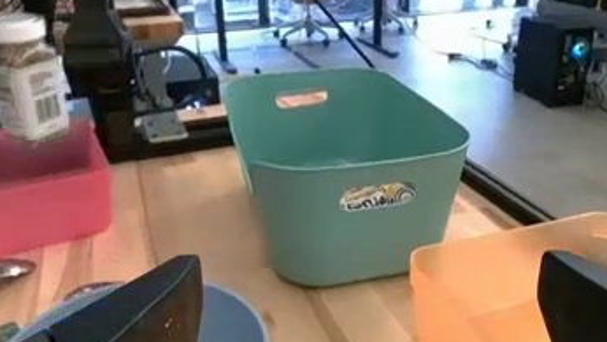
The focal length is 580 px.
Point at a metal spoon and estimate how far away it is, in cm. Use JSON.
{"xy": [0, 270], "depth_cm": 49.4}
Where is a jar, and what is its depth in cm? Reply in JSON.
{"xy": [27, 74], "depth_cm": 47.6}
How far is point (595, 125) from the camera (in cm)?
334.4
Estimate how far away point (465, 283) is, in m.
0.420
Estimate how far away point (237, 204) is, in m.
0.628
